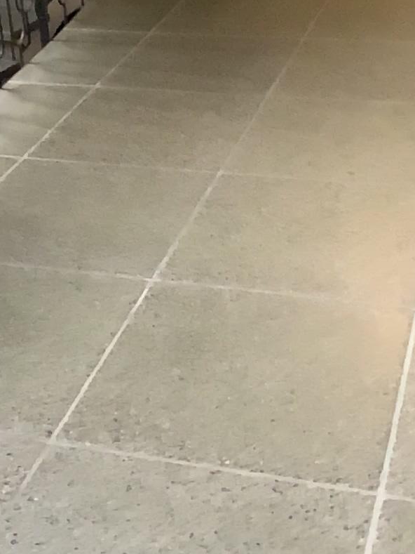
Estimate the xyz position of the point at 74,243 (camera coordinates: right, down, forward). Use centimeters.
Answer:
(-37, -9, 315)

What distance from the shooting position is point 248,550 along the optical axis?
6.91 ft

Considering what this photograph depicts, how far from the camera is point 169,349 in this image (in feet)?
8.80

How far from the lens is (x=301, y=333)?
2.71m

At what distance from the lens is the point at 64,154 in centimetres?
368

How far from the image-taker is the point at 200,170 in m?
3.52

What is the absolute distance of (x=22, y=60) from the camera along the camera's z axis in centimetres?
457

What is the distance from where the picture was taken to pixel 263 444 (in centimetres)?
236

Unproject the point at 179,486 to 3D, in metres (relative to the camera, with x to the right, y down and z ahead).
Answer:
(-0.05, 0.41, 2.26)

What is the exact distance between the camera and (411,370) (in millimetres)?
2556

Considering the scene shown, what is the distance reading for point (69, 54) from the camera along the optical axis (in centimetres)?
458
